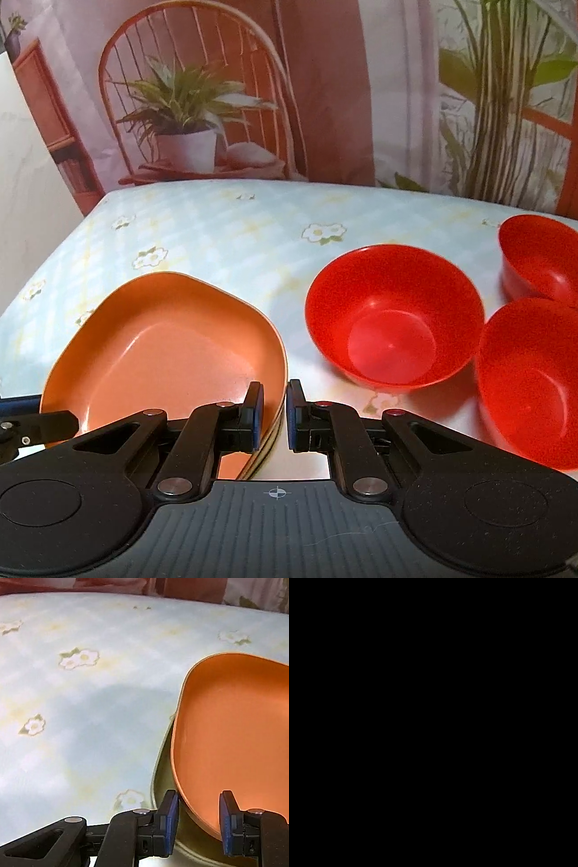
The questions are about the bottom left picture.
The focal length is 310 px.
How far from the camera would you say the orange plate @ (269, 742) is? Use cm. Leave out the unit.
20.4
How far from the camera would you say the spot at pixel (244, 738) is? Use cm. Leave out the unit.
20.3
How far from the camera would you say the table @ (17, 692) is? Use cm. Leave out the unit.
29.9
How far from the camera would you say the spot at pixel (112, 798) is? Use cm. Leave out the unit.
22.8
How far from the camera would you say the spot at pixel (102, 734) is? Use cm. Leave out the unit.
26.9
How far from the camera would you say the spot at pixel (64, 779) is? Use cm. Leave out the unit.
23.6
